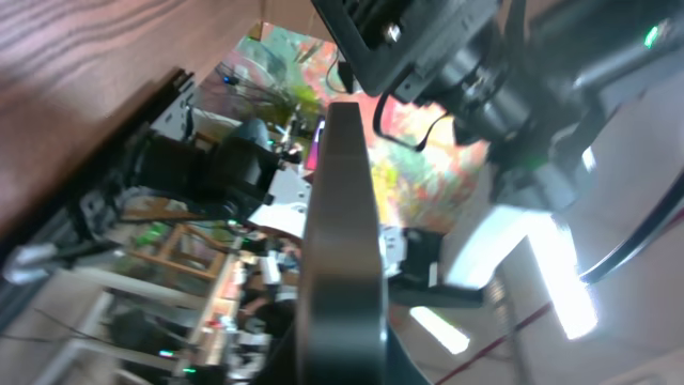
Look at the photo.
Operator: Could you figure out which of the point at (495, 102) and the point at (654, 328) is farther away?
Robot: the point at (654, 328)
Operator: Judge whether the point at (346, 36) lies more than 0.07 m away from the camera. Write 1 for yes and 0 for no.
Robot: 1
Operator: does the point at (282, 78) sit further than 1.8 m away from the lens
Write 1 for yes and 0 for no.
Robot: 1
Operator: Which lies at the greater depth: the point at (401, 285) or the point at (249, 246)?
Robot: the point at (249, 246)
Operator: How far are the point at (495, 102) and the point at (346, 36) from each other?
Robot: approx. 0.13 m
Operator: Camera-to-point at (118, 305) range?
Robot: approx. 2.38 m
